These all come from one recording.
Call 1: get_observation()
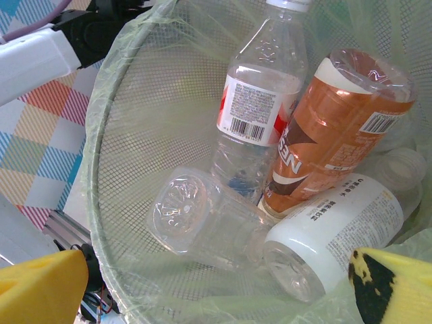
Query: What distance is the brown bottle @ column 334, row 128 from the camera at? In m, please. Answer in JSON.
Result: {"result_m": 0.168}
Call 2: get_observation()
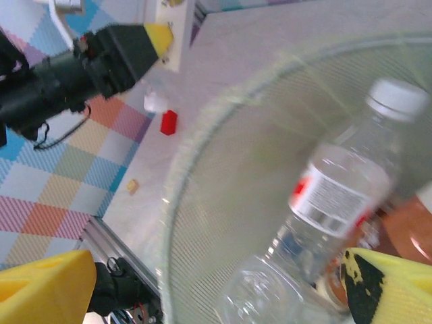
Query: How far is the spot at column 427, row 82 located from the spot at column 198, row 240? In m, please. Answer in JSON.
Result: {"result_m": 0.210}
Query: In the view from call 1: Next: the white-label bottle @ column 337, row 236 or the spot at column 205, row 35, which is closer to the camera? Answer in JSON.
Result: {"result": "white-label bottle @ column 337, row 236"}
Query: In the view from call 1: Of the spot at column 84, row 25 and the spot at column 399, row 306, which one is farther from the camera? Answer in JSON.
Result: {"result": "spot at column 84, row 25"}
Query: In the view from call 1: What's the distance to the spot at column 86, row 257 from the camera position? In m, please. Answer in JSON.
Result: {"result_m": 0.573}
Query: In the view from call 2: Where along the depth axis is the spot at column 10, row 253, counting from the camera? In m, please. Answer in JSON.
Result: {"result_m": 0.677}
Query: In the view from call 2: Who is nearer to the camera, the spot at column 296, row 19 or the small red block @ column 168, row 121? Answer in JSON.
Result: {"result": "spot at column 296, row 19"}
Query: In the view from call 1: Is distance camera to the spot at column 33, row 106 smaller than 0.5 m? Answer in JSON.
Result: {"result": false}
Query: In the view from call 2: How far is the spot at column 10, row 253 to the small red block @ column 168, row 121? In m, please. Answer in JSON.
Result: {"result_m": 0.530}
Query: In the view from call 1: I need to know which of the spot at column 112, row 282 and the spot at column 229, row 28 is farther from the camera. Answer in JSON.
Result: {"result": "spot at column 229, row 28"}
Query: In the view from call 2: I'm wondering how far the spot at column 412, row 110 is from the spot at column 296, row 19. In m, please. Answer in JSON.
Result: {"result_m": 0.518}
